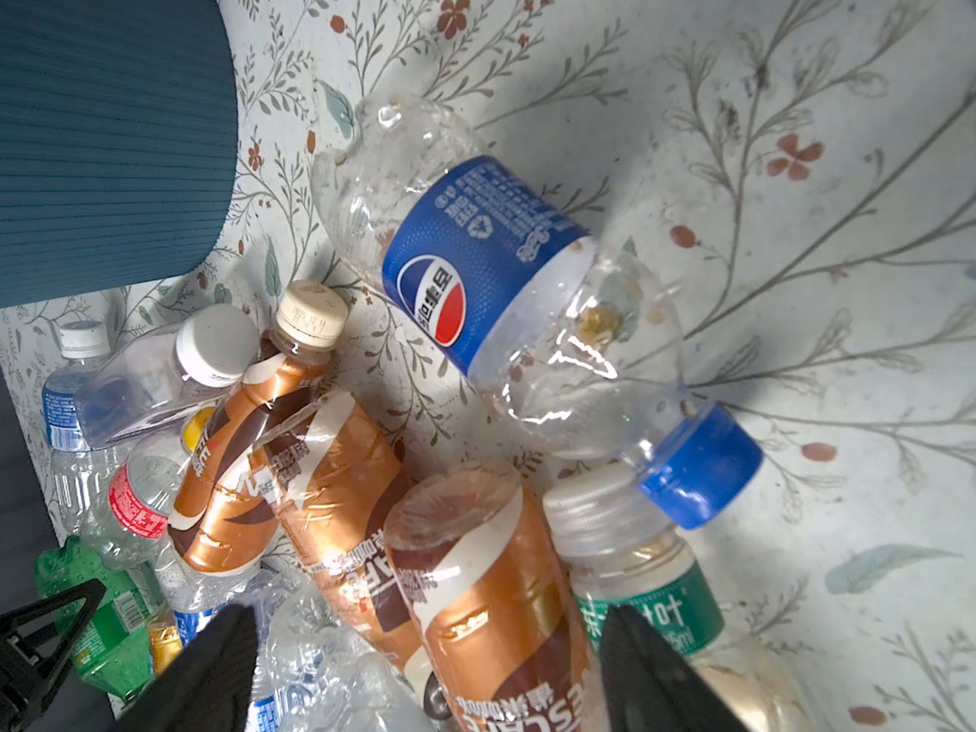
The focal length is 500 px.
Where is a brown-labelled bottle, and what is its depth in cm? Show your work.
Pixel: (220, 523)
Endpoints: (203, 572), (315, 282)
Size in pixels = sqrt((315 - 203)^2 + (572 - 282)^2) = 311 px
Actual size ≈ 16.5 cm
Depth = focal length * actual size / size in pixels = 500 * 16.5 / 311 = 26.5 cm
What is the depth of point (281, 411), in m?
0.24
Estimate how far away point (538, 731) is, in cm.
16.4
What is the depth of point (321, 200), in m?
0.20
